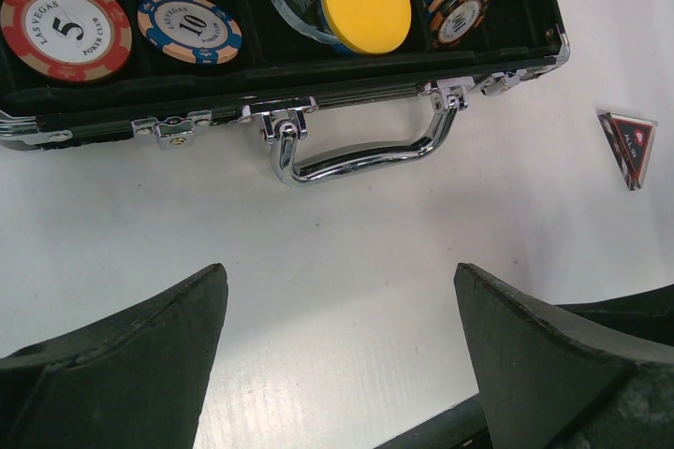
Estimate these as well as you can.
The jaws are nearer to one of the yellow button located at (369,22) and the metal handle located at (342,163), namely the metal handle.
